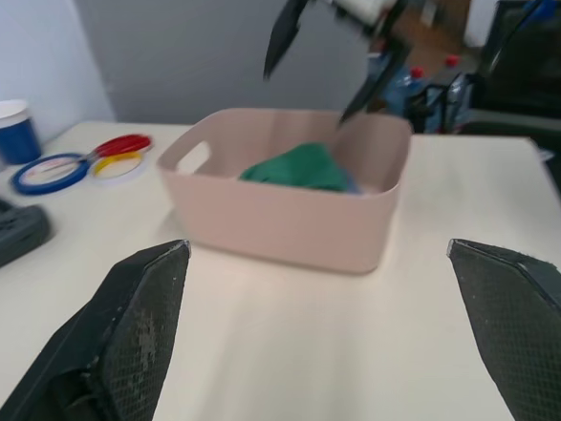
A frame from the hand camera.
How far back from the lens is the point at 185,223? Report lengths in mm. Looks like 398 millimeters.
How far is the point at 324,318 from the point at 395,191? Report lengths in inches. That's roughly 4.9 inches.
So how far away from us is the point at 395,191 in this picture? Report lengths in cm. Its depth is about 30.1 centimeters.
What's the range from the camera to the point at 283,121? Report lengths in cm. 46.3 centimeters from the camera.
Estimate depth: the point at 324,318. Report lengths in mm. The depth is 330 millimeters.
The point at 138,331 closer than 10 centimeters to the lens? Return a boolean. True
